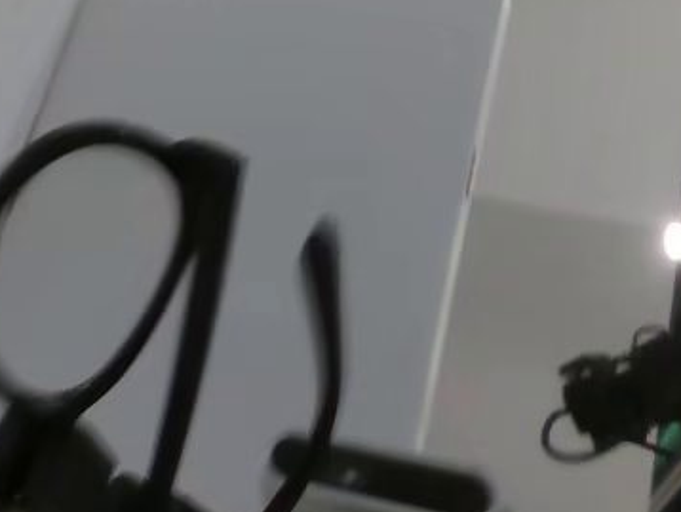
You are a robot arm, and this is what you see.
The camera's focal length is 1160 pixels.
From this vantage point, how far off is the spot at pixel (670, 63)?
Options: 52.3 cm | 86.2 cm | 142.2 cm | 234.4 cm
234.4 cm
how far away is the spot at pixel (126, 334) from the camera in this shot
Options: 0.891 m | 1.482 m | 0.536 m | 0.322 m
0.891 m
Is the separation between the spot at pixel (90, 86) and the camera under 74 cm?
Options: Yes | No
No
